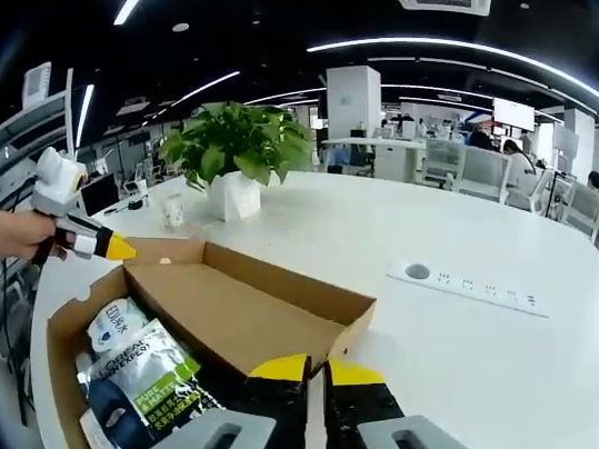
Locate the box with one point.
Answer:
[61, 339]

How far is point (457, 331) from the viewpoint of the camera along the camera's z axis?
21.4 centimetres

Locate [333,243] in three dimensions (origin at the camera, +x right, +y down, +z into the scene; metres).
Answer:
(0.065, 0.037, 0.442)

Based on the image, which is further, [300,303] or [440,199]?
[440,199]

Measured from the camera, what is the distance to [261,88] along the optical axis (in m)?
5.625

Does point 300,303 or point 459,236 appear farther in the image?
point 459,236

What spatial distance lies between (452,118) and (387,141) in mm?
4043

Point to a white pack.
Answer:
[115, 322]

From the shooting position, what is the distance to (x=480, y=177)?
4.797 ft

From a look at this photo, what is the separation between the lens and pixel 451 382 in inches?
6.15

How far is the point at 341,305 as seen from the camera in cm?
23.8

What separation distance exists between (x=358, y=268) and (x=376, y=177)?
2.913 metres

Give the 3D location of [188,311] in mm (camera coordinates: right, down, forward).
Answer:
(-105, 78, 190)

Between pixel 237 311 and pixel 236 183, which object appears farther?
pixel 236 183

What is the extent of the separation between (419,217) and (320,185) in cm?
40.8

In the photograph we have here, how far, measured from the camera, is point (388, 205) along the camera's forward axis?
2.047 ft

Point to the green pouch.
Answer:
(148,372)

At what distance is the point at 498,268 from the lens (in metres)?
0.309

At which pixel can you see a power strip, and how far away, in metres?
(467, 289), 0.277 metres

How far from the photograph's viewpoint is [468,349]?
0.611 feet

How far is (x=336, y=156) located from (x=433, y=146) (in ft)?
6.090
